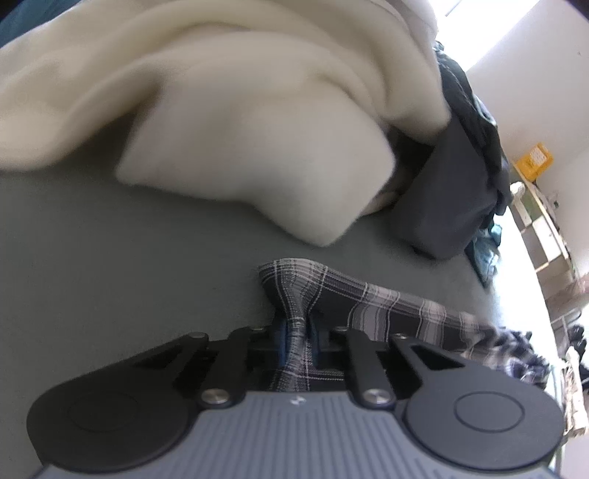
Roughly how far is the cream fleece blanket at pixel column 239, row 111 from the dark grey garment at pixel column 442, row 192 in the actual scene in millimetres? 178 mm
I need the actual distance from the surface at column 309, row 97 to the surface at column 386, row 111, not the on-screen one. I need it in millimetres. 80 mm
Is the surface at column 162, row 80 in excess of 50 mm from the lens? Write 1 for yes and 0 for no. 1
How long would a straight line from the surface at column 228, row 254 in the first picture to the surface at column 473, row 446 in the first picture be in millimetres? 137 mm
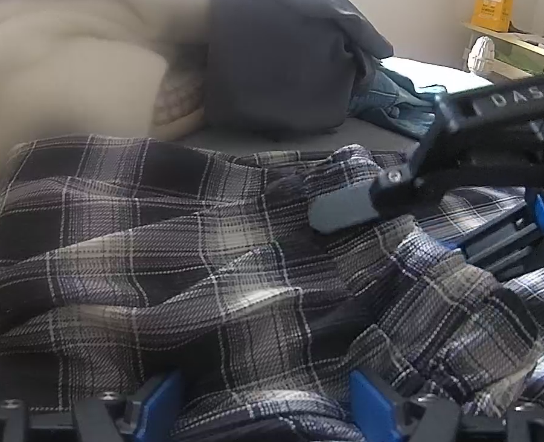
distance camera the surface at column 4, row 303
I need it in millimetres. 132 mm
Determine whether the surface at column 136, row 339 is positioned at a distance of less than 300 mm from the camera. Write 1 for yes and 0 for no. 1
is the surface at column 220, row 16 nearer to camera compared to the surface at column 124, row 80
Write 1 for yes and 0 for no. 0
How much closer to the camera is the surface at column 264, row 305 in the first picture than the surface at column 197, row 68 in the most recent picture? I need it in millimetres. 221 mm
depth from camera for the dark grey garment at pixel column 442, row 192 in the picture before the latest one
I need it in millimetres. 210 mm
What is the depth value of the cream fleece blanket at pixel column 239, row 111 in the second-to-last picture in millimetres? 119 mm
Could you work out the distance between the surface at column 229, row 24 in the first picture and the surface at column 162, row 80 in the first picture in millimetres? 50 mm
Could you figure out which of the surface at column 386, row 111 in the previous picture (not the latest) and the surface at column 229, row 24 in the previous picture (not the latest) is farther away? the surface at column 386, row 111 in the previous picture (not the latest)
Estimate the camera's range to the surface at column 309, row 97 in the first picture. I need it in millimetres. 135 mm
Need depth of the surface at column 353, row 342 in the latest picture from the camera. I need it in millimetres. 168 mm
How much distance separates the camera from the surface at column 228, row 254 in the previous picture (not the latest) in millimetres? 145 mm
